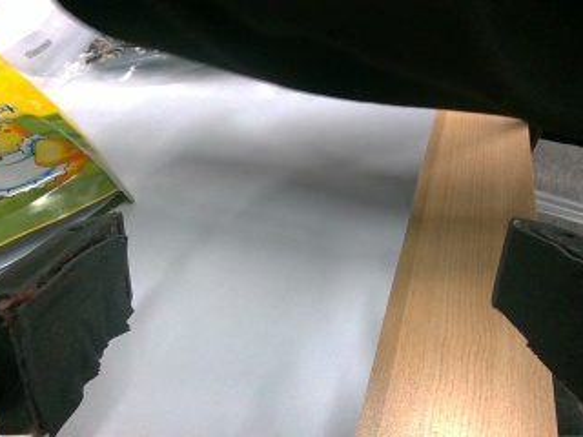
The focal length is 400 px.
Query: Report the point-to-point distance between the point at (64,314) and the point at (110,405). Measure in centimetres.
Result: 8.6 cm.
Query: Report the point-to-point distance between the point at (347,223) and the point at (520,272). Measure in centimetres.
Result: 12.4 cm.
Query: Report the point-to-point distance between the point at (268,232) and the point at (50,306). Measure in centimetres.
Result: 13.9 cm.
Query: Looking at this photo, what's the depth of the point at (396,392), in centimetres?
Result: 16.5 cm.
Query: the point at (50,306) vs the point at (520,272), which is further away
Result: The point at (520,272).
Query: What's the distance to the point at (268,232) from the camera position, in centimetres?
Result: 20.1 cm.
